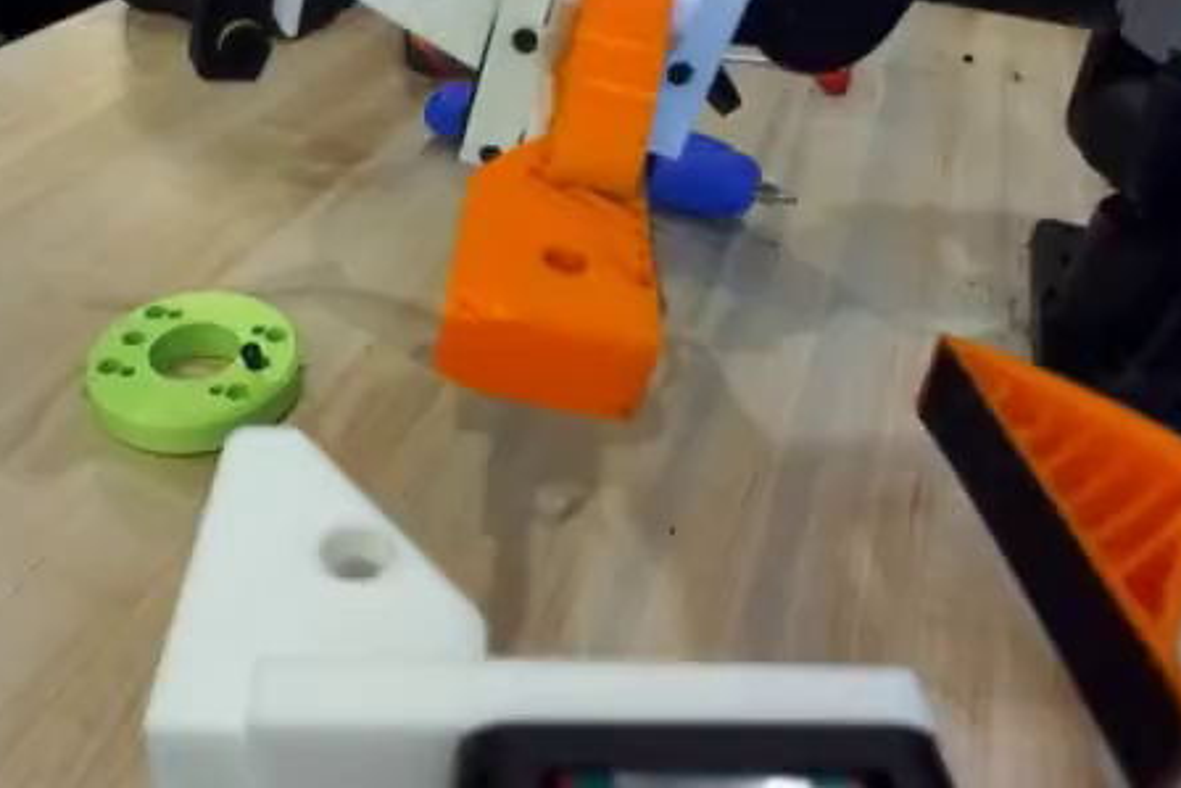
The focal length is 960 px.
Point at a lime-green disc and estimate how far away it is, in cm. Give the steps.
Position in the image: (191, 370)
Endpoints: (85, 374), (301, 374)
Size in pixels = 301 - 85 = 216 px
Physical size ≈ 8.8 cm
Depth = focal length * physical size / size in pixels = 960 * 8.8 / 216 = 39.1 cm
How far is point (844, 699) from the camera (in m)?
0.10
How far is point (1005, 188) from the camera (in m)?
0.60
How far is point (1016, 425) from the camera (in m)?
0.18
